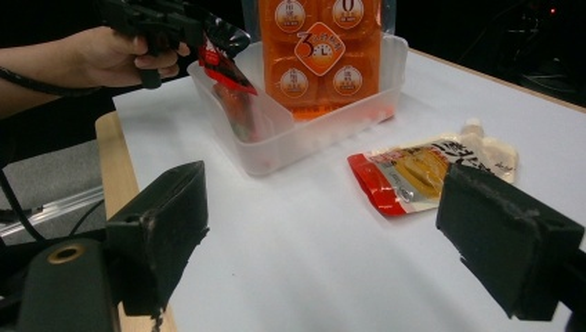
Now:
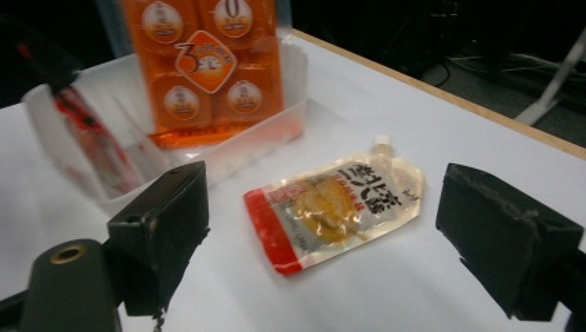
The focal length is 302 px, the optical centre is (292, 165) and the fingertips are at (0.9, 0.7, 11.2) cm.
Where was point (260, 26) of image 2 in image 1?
[369, 20]
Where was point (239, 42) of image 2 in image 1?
[350, 32]
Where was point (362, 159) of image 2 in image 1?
[454, 137]
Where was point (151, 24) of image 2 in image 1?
[281, 16]
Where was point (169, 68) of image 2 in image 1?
[288, 53]
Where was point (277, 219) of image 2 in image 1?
[381, 174]
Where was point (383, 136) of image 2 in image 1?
[474, 119]
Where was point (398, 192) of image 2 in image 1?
[490, 165]
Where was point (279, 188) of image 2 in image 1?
[379, 154]
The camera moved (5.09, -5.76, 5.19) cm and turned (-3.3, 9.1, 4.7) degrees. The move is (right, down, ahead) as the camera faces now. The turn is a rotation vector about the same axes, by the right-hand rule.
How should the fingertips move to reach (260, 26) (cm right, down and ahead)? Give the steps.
Match in image 1: (369, 20)
Lens distortion: small
With the camera's turn undone = (369, 20) rotated by (3.3, -9.1, -4.7) degrees = (308, -2)
Parallax in x = 308 - 260 = 48 px
Pixels from centre = 308 - 292 = 16 px
Depth = (focal length * move right - pixels from centre * move ahead) / parallax = (302 * 5.09 - 16 * 5.19) / 48 = (1537.18 - 83.04) / 48 = 1454.14 / 48 = 30.3 cm
Right of the camera = (x - centre x) * depth / focal length = (260 - 292) * 30.3 / 302 = -3.2 cm
Down from the camera = (y - centre y) * depth / focal length = (26 - 165) * 30.3 / 302 = -13.9 cm
Offset = (right, down, depth) - fingertips = (-3.2, -13.9, 30.3) - (0.9, 0.7, 11.2) = (-4.1, -14.6, 19.1) cm
Is that point where the fingertips would close? no
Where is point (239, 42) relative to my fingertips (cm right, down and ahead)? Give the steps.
Match in image 1: (350, 32)
Lens distortion: small
With the camera's turn undone = (350, 32) rotated by (3.3, -9.1, -4.7) degrees = (290, 10)
Parallax in x = 290 - 239 = 51 px
Pixels from centre = 290 - 292 = -2 px
Depth = (focal length * move right - pixels from centre * move ahead) / parallax = (302 * 5.09 - (-2) * 5.19) / 51 = (1537.18 - (-10.38)) / 51 = 1547.56 / 51 = 30.3 cm
Right of the camera = (x - centre x) * depth / focal length = (239 - 292) * 30.3 / 302 = -5.3 cm
Down from the camera = (y - centre y) * depth / focal length = (42 - 165) * 30.3 / 302 = -12.3 cm
Offset = (right, down, depth) - fingertips = (-5.3, -12.3, 30.3) - (0.9, 0.7, 11.2) = (-6.2, -13.0, 19.1) cm
Is that point where the fingertips would close? no
